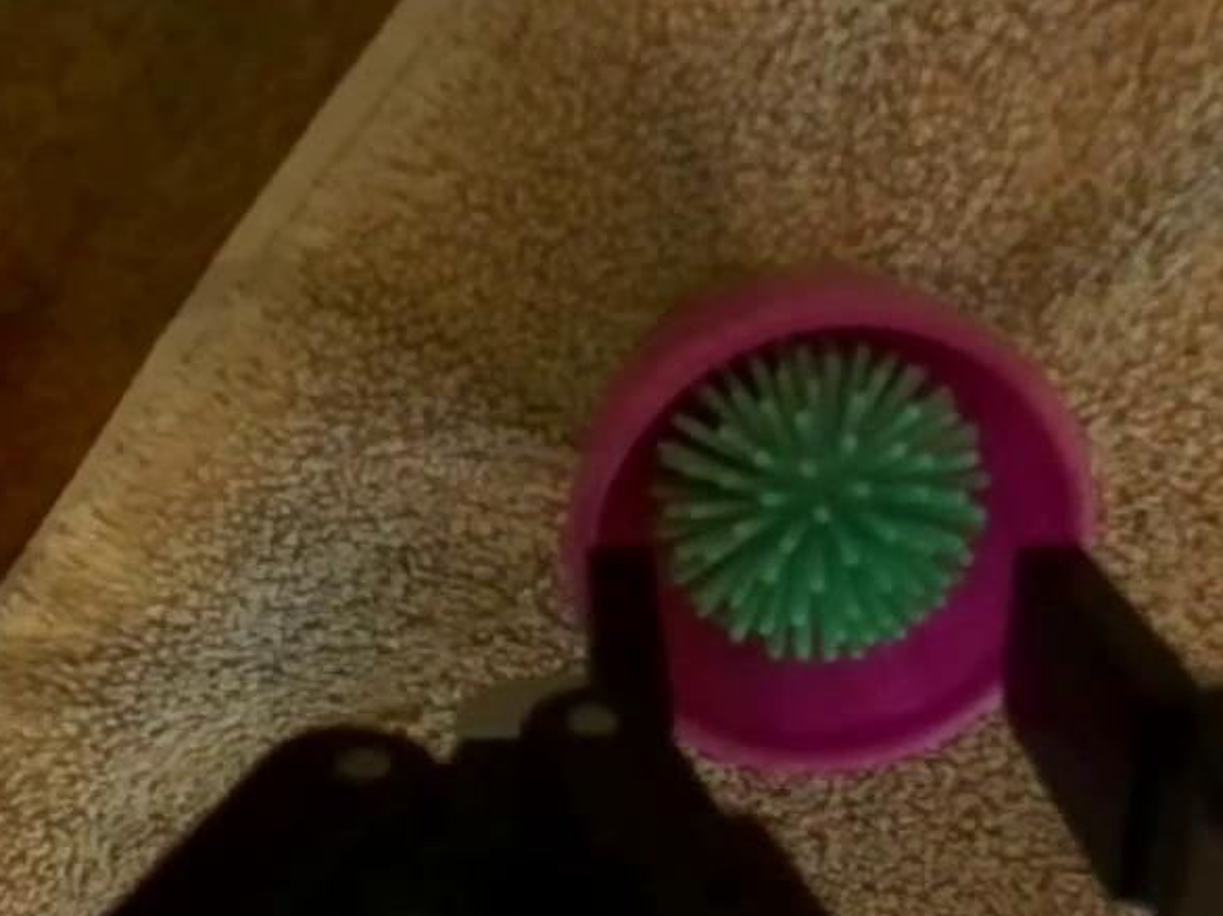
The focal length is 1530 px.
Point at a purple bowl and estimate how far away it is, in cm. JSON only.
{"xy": [775, 714], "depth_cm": 17.8}
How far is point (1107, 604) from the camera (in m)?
0.148
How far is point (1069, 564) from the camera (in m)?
0.158
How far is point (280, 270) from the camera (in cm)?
19.0
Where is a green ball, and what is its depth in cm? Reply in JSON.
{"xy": [821, 464], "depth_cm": 16.4}
